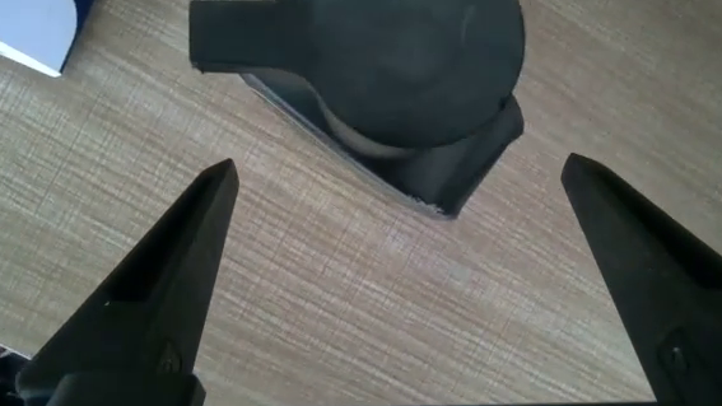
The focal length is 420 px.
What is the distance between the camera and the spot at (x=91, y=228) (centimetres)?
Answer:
Its depth is about 18.4 centimetres.
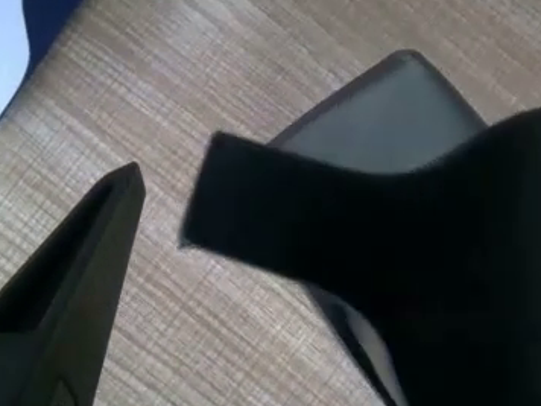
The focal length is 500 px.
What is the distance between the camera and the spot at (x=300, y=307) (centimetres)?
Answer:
Its depth is about 16.9 centimetres.
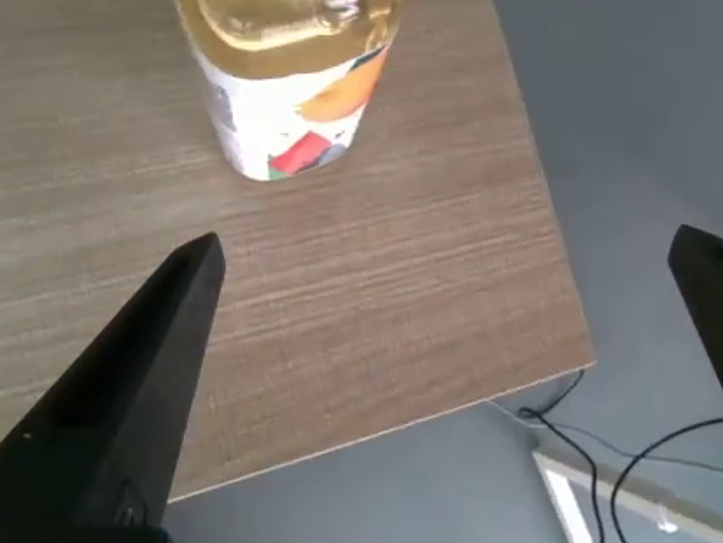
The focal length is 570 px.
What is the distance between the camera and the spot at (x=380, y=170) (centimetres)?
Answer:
Its depth is about 29.0 centimetres.
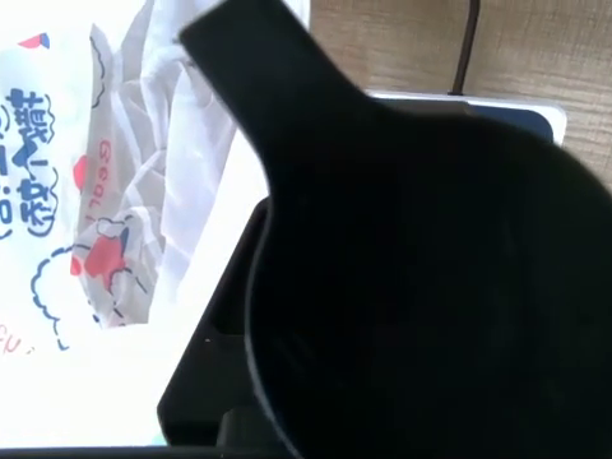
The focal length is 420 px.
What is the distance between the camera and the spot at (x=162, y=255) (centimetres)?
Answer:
Its depth is about 31.5 centimetres.
